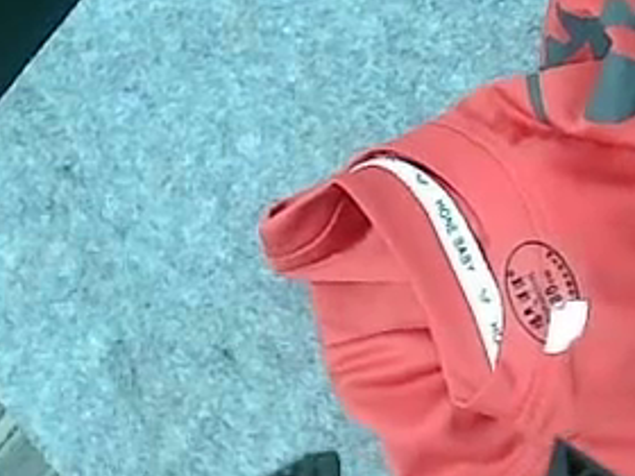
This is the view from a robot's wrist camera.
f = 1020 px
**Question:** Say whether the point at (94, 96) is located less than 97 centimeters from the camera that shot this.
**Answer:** yep

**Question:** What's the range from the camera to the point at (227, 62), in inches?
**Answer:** roughly 15.8 inches

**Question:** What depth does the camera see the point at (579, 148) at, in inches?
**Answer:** roughly 12.1 inches

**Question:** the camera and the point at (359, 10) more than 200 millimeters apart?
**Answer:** yep

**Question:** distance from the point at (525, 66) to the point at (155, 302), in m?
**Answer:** roughly 0.159 meters

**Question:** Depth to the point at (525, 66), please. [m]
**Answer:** roughly 0.351 meters

